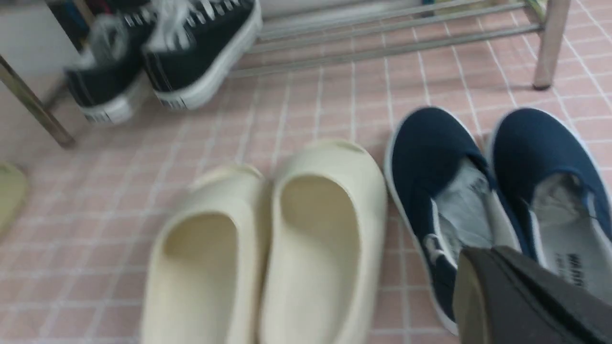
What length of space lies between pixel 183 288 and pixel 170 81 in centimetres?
24.2

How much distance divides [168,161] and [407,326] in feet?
1.235

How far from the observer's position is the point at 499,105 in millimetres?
521

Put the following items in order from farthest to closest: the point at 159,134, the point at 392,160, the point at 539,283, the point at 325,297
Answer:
the point at 159,134, the point at 392,160, the point at 325,297, the point at 539,283

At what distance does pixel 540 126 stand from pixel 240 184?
0.288 metres

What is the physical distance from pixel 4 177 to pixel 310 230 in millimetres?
483

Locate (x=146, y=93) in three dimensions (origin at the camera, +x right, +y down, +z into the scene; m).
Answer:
(-0.204, -0.105, 0.557)

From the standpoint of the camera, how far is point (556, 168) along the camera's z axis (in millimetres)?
343

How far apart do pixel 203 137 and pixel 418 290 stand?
0.362m

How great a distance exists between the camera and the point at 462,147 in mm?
376

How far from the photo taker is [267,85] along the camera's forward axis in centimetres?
66.4

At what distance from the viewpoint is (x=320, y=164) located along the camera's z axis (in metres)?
0.397

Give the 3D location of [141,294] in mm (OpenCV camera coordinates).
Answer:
(-166, 120, 440)

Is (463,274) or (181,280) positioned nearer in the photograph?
(463,274)

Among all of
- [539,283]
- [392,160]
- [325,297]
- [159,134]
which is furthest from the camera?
[159,134]

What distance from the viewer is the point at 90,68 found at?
1.648 feet

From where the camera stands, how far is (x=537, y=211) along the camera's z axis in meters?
0.371

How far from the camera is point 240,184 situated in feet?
1.407

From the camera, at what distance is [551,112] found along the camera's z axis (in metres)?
0.494

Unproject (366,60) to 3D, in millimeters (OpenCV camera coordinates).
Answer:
(91, -172, 647)

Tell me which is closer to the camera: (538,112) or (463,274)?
(463,274)

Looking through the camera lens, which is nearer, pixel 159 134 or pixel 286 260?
pixel 286 260

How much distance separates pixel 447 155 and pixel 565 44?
32.7cm
